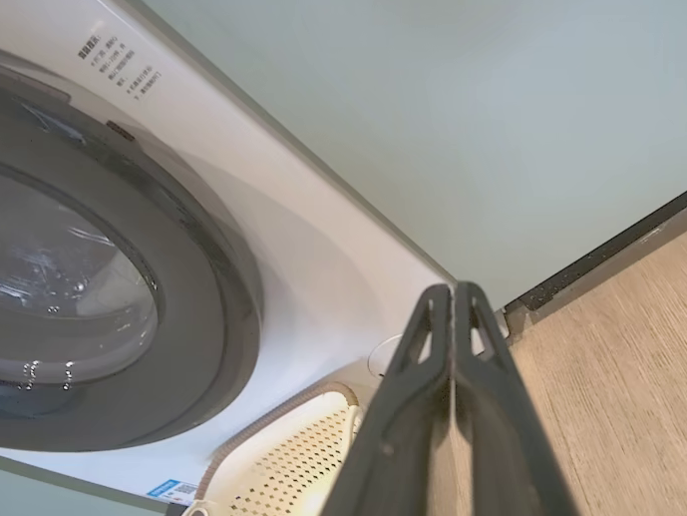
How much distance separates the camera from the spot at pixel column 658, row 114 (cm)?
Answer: Approx. 38.8 cm
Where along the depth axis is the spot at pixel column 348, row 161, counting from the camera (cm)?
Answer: Approx. 42.2 cm
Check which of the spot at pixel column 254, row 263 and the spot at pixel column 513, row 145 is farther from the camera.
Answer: The spot at pixel column 254, row 263
